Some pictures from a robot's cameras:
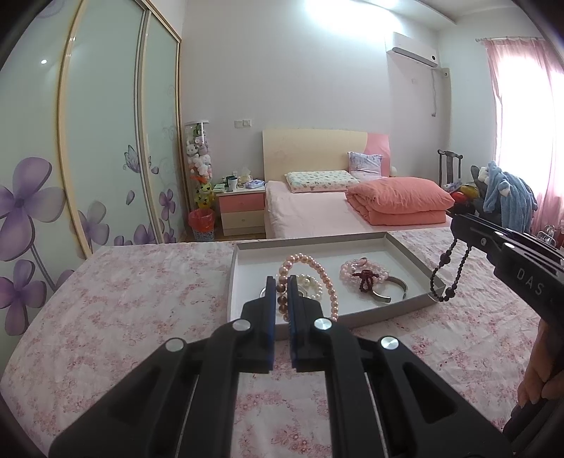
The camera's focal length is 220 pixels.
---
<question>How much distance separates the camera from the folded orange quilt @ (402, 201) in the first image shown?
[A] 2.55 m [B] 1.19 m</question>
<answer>[B]</answer>
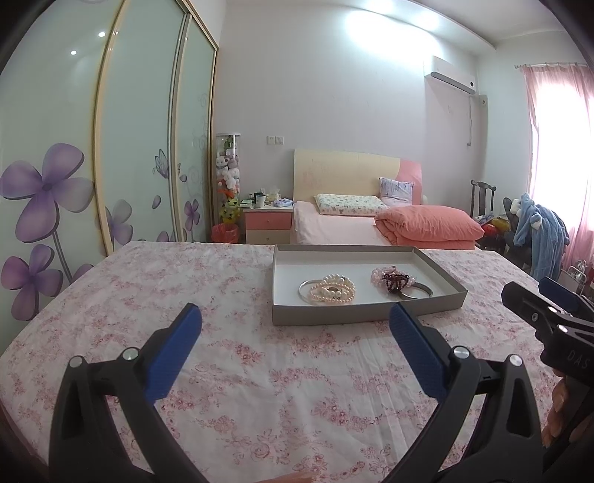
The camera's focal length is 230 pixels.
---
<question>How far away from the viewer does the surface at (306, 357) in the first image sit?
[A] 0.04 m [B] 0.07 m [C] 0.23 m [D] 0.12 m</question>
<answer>[B]</answer>
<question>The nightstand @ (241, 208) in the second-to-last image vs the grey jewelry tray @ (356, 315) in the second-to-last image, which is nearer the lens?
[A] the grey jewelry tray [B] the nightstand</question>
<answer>[A]</answer>
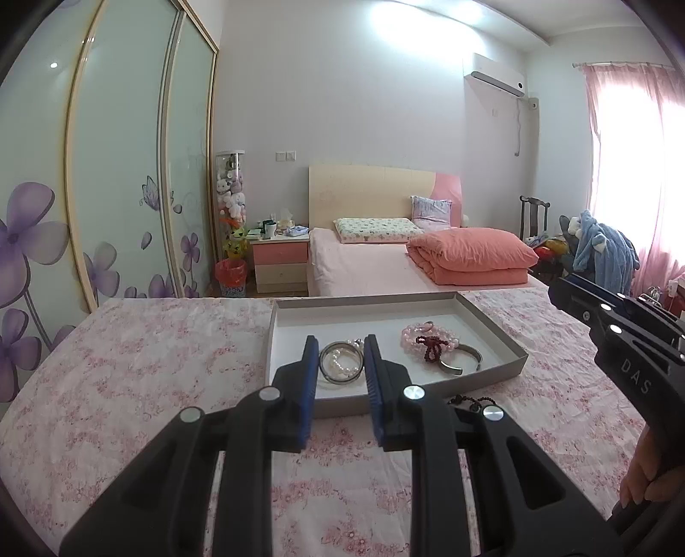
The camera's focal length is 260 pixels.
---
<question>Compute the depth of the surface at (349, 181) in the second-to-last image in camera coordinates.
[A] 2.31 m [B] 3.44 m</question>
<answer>[A]</answer>
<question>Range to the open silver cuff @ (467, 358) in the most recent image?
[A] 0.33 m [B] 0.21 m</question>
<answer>[A]</answer>
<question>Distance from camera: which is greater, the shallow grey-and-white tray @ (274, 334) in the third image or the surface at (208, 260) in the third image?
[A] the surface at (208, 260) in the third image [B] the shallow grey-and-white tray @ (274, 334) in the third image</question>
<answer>[A]</answer>
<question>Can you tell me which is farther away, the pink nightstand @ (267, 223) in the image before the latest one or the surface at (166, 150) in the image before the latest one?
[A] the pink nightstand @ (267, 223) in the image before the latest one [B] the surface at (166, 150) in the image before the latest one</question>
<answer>[A]</answer>
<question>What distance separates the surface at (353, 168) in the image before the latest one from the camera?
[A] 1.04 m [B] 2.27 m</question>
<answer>[B]</answer>
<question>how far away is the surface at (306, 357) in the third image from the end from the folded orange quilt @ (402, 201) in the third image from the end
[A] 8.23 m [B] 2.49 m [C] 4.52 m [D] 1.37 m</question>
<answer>[D]</answer>
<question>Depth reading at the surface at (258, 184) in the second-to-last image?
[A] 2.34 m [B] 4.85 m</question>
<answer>[A]</answer>
